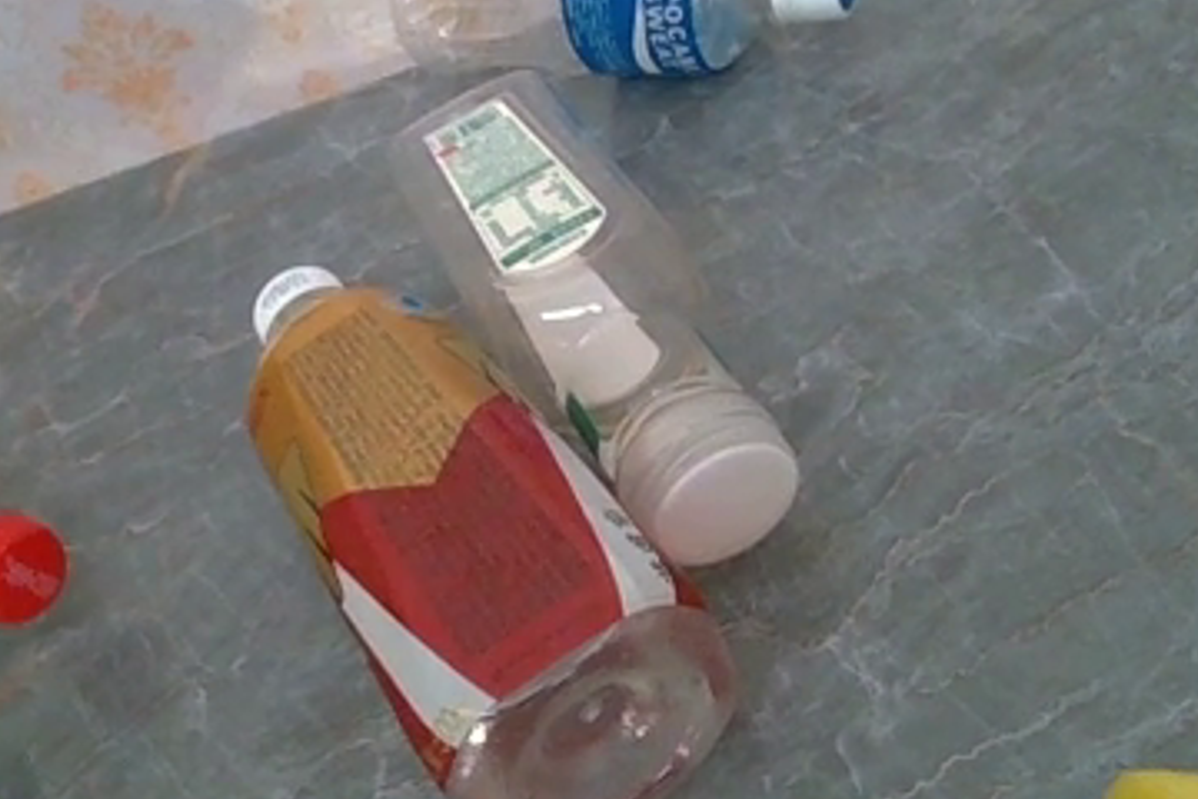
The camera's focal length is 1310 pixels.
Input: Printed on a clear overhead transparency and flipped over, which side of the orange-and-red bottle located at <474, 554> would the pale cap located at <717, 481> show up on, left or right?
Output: Left
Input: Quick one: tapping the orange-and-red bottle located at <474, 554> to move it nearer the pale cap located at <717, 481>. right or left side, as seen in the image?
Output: Left
